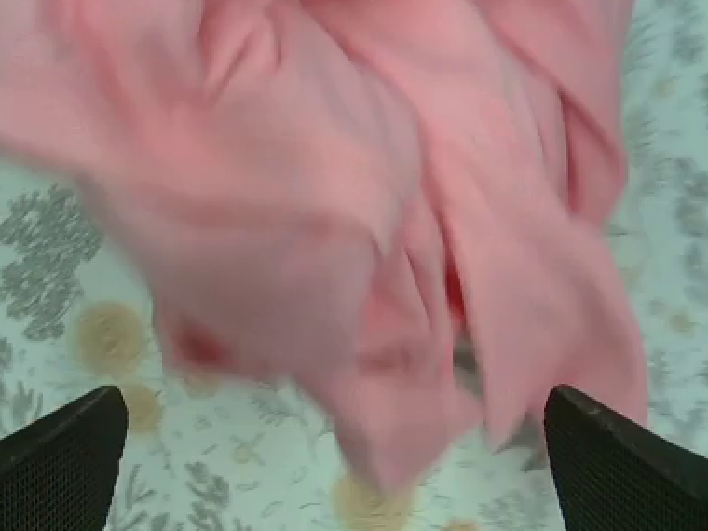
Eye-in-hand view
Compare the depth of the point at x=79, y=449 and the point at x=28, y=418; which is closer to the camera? the point at x=79, y=449
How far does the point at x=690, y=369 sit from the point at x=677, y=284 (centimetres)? approximately 5.0 cm
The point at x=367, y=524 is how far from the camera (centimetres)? approximately 40.5 cm
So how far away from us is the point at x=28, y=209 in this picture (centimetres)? approximately 40.2 cm
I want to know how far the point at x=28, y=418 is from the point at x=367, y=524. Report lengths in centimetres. approximately 19.8 cm
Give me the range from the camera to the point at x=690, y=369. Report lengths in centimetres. approximately 41.7 cm
